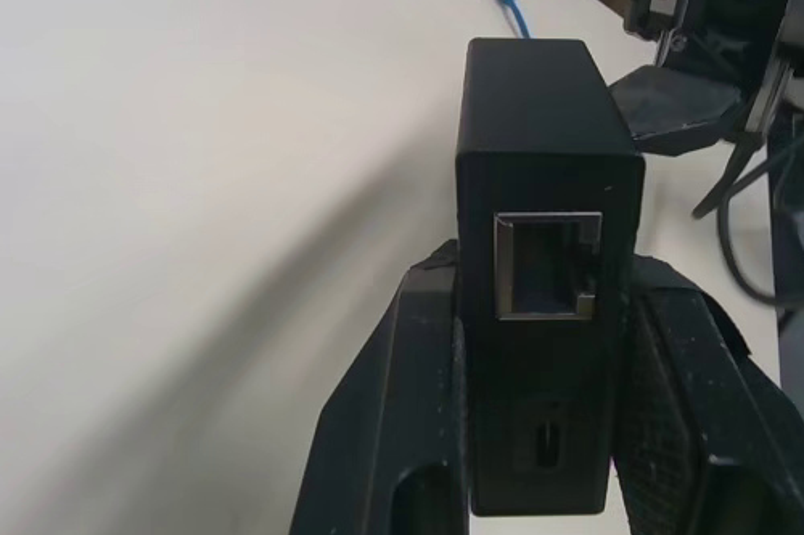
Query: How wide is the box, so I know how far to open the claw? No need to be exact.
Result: 19 mm
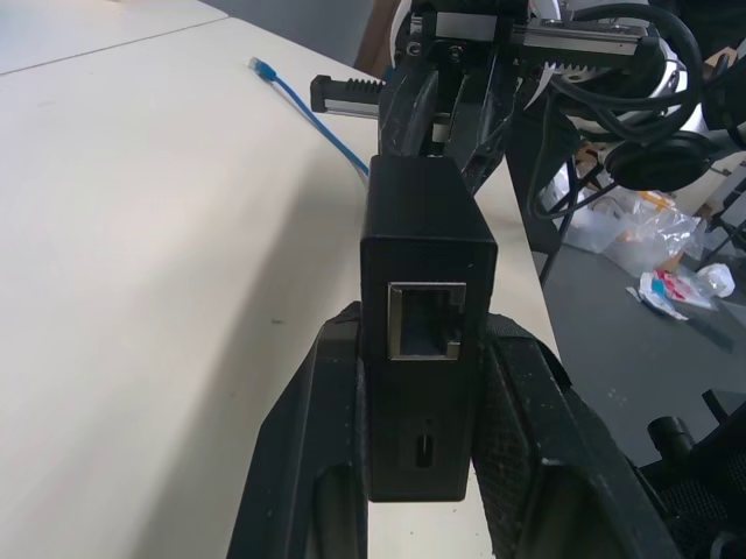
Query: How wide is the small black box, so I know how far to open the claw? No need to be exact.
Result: 19 mm
